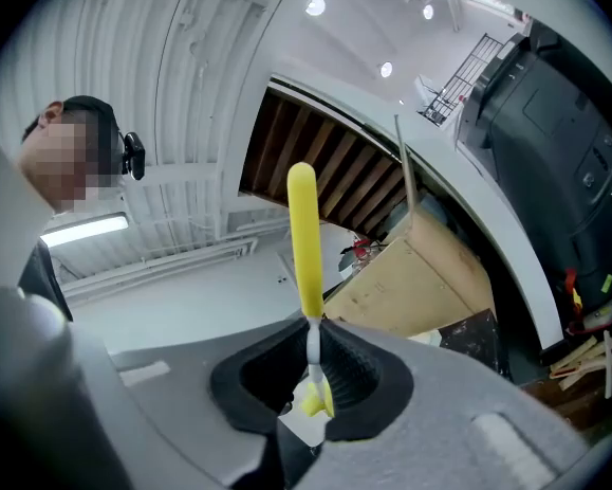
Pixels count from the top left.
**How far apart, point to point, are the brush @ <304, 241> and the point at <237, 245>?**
2655 millimetres

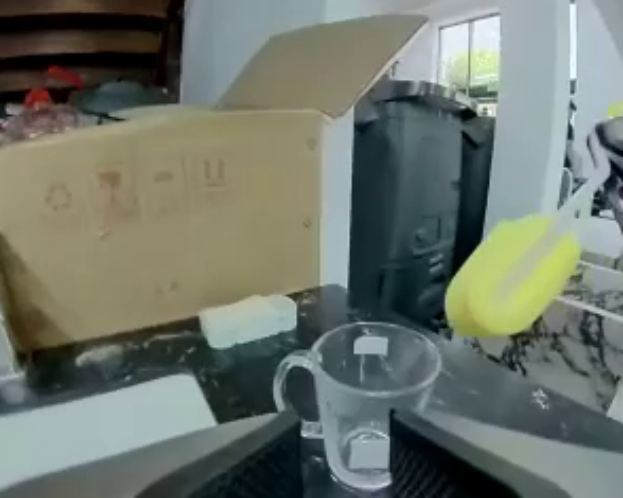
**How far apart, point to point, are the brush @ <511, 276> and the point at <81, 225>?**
412 millimetres

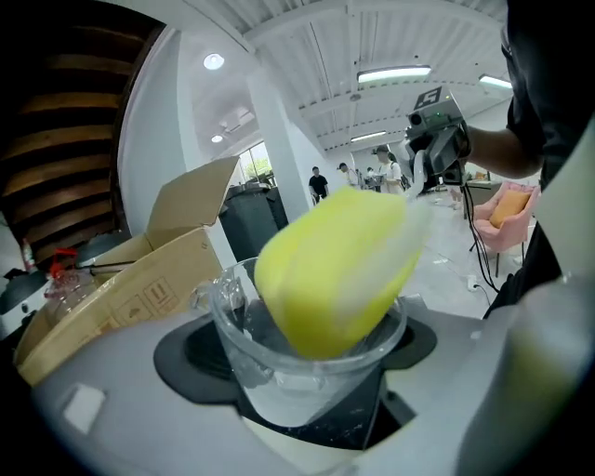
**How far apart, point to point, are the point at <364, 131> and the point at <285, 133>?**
3930 millimetres

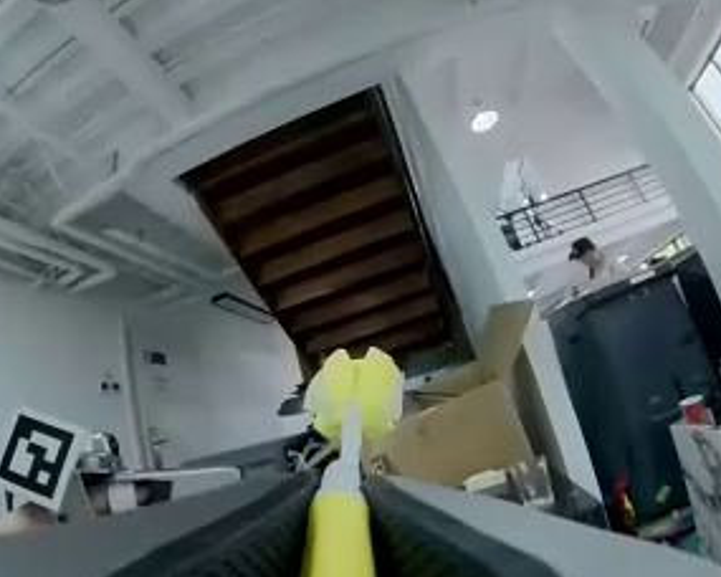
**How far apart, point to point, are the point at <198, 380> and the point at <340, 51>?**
3198 millimetres

